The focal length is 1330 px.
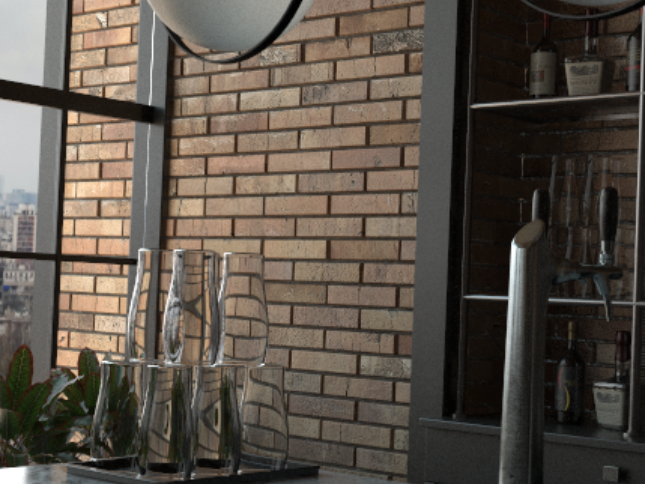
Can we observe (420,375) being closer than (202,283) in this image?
No

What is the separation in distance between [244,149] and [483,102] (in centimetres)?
95

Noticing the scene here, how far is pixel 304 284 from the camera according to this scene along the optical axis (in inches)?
171

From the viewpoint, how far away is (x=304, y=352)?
4.32 meters

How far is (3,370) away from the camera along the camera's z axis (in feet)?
14.3

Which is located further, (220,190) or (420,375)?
(220,190)

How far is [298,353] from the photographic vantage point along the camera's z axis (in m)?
4.34

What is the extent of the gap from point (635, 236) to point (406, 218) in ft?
2.46

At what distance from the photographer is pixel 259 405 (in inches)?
98.4

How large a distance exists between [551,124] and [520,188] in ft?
0.74

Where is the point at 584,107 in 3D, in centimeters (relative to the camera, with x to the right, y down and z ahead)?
(82, -42, 419)

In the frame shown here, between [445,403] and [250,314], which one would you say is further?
[445,403]

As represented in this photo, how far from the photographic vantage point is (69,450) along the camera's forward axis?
3.89 meters

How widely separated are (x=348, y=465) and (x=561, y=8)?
62.7 inches

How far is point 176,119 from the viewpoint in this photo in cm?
478

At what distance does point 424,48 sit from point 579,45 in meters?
0.51

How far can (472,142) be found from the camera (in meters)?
4.01

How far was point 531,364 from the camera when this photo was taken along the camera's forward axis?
6.37 ft

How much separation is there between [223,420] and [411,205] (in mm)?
1781

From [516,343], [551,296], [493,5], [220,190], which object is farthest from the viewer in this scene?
[220,190]

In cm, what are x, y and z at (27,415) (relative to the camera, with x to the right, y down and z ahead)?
(-85, 50, 380)

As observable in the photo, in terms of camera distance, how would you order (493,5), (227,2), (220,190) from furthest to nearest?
(220,190) > (493,5) > (227,2)

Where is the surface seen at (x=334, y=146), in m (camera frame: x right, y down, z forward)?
(0.04, -0.31, 4.29)
